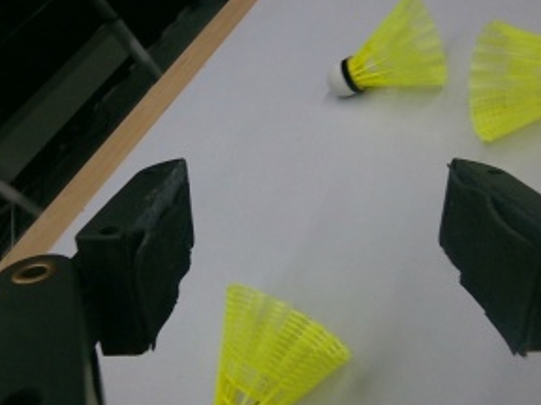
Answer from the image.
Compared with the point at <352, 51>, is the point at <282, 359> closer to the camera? Yes.
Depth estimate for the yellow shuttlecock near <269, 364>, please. Roughly 7.1 inches from the viewpoint.
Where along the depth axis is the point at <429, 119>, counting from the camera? The camera is 10.6 inches from the point at <429, 119>.
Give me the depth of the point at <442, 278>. Somewhere near 8.0 inches.
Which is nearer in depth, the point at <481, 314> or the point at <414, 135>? The point at <481, 314> sits closer.
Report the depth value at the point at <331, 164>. About 11.1 inches from the camera.
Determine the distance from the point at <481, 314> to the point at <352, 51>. Estimated: 9.8 inches.
